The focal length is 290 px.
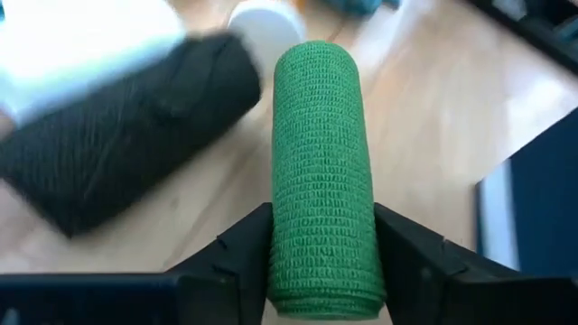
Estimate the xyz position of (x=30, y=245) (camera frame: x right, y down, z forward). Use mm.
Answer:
(-94, 29, 104)

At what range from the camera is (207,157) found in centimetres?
14.8

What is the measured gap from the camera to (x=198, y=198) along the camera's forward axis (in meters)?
0.135

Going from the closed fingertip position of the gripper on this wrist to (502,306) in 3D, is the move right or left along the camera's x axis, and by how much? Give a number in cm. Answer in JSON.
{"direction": "right", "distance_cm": 2.3}

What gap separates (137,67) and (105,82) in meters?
0.014

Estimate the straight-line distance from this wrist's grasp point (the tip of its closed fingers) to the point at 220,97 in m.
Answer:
0.064

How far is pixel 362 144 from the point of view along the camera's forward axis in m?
0.101

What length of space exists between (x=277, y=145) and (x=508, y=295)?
75 millimetres

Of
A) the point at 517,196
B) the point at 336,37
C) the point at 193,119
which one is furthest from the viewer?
the point at 336,37

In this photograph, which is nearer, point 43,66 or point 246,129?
point 43,66

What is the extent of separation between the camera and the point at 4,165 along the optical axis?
8.3cm

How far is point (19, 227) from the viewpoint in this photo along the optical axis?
10.5 centimetres

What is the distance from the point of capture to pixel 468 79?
11.94 inches

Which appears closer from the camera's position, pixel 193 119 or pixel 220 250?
pixel 220 250

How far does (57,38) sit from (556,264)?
0.222 meters

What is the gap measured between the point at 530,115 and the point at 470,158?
15.1 centimetres

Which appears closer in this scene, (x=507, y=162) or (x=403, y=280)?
(x=403, y=280)

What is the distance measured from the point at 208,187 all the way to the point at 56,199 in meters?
0.060

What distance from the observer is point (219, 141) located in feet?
0.510

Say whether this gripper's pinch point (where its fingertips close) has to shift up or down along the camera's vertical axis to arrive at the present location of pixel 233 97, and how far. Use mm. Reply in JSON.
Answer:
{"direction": "up", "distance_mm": 48}

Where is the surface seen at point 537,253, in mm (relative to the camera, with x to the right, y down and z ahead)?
(114, 41, 133)

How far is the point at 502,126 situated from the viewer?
27.7cm

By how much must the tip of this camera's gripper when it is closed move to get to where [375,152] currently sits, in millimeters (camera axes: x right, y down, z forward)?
(46, -26, 85)

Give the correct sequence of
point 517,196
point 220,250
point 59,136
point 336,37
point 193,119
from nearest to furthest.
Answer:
point 220,250, point 59,136, point 193,119, point 517,196, point 336,37

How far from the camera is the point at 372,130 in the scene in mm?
205

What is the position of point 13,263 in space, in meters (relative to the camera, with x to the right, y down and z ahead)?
(-0.096, 0.034, 0.100)

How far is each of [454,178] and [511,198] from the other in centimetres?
4.6
